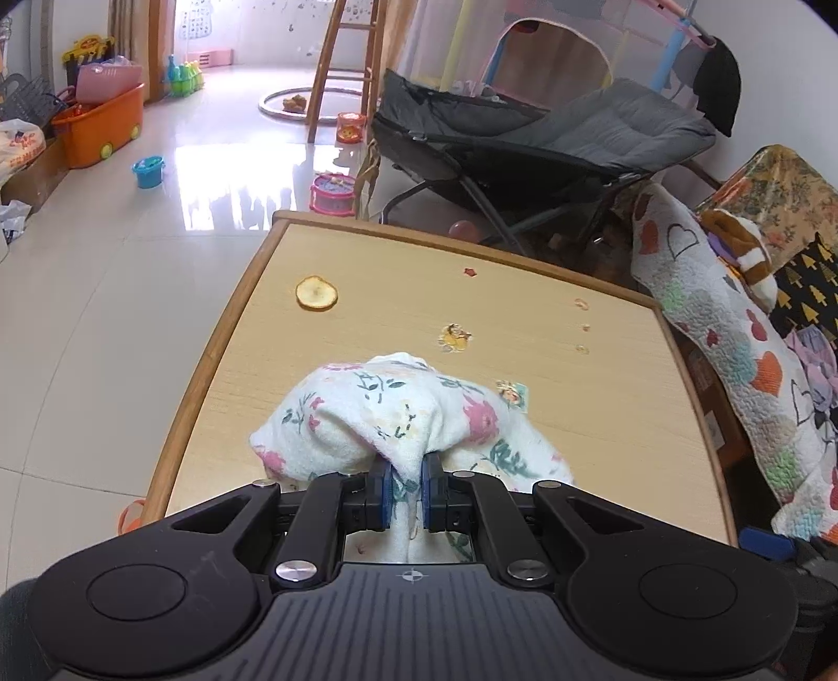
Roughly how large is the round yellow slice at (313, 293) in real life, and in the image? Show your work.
Actual size ~ 3.8 cm
Endpoints: (295, 293), (337, 293)
Size in the image = 337 - 295 = 42 px
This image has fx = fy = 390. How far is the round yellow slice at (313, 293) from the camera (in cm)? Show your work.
Distance from the camera = focal length * actual size / size in the image = 390 * 3.8 / 42 = 35.3 cm
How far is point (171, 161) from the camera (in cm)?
135.4
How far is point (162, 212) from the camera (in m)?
1.11
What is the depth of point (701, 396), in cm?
97.6
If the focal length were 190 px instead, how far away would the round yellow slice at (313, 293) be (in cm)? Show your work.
Distance from the camera = focal length * actual size / size in the image = 190 * 3.8 / 42 = 17.2 cm
